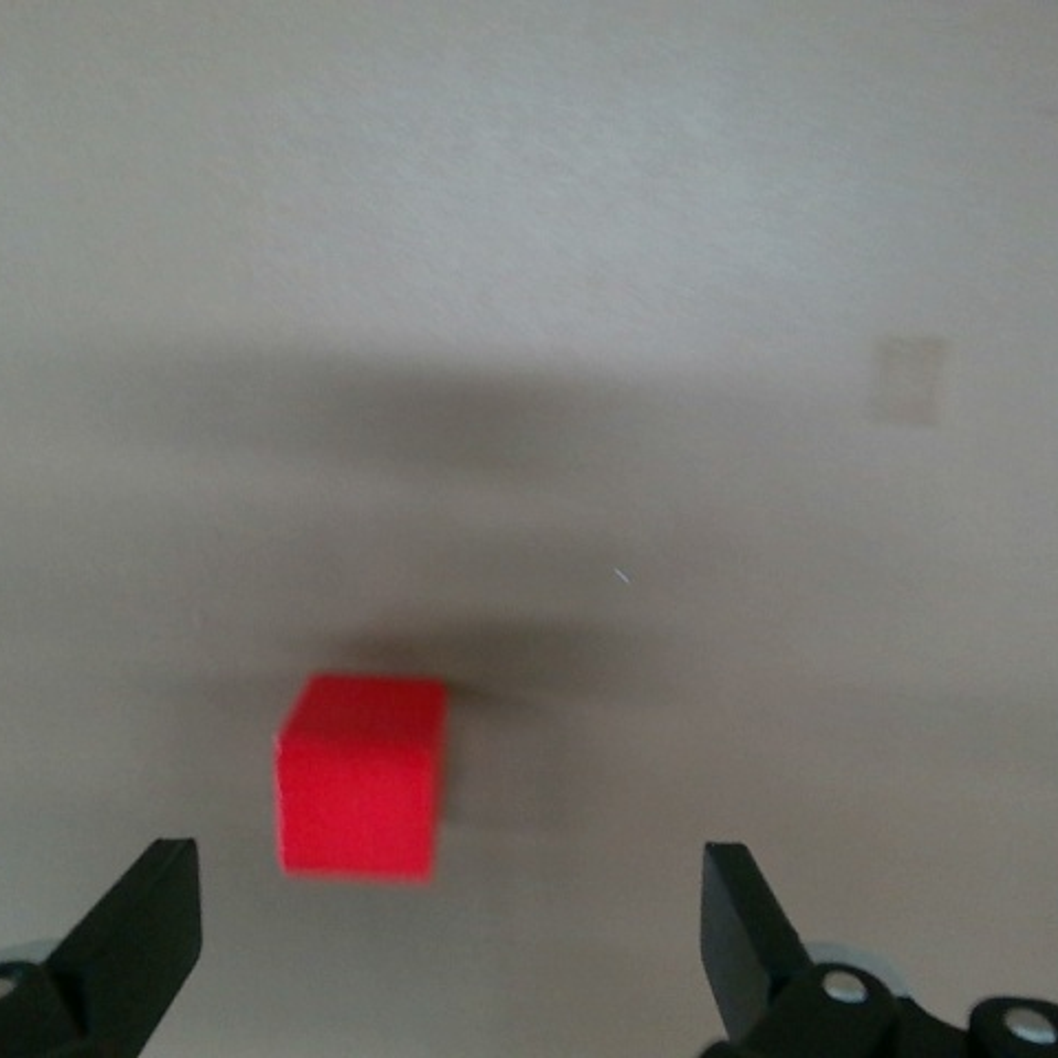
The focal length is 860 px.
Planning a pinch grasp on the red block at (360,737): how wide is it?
About 50mm, judging by the image.
